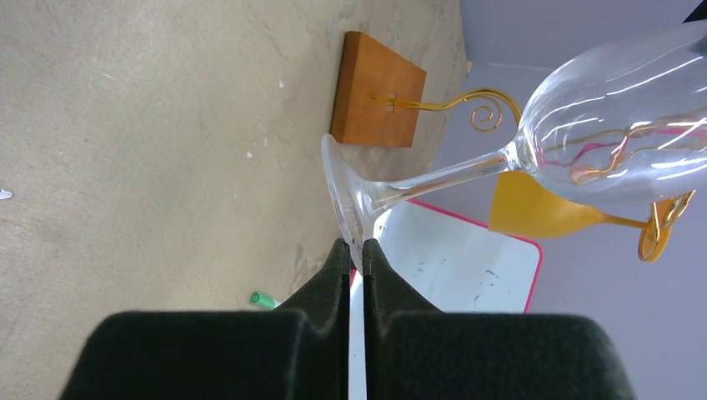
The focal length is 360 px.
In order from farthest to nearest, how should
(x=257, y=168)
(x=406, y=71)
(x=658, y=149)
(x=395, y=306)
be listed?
(x=406, y=71) > (x=257, y=168) > (x=658, y=149) > (x=395, y=306)

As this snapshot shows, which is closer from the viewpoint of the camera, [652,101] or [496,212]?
[652,101]

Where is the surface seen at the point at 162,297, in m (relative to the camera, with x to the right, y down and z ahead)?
(-0.154, 0.071, 0.280)

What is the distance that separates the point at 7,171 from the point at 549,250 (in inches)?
28.11

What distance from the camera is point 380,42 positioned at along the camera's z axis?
1.504ft

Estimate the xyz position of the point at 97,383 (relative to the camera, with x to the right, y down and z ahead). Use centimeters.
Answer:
(-2.2, 1.5, 3.0)

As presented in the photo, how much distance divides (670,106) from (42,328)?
0.34 meters

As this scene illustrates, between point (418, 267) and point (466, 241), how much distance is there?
8.6 centimetres

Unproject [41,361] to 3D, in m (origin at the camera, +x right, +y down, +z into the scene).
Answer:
(-0.194, 0.094, 0.217)

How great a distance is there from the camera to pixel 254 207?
0.34 m

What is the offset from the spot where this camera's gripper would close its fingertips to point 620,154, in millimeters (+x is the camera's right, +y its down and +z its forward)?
(112, -37, 2)

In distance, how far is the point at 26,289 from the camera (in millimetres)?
201

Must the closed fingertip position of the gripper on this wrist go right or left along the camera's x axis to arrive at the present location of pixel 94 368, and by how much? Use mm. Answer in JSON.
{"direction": "left", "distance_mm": 21}

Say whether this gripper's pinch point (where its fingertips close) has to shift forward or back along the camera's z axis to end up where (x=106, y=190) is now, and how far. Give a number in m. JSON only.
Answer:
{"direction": "forward", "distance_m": 0.074}

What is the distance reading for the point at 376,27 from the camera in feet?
1.45

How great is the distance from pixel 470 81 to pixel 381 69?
0.48 metres

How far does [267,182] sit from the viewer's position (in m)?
0.35

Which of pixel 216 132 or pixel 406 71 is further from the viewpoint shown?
pixel 406 71

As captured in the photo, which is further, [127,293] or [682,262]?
[682,262]

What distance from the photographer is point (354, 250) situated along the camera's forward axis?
126 millimetres

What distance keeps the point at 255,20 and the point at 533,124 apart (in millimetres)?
230

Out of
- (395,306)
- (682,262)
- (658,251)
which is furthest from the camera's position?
(682,262)

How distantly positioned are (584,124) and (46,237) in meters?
0.28

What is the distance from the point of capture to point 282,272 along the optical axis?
1.334 feet

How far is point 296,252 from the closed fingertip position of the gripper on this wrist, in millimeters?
284

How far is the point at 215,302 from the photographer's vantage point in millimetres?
331

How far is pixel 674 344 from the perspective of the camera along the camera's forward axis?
547 millimetres
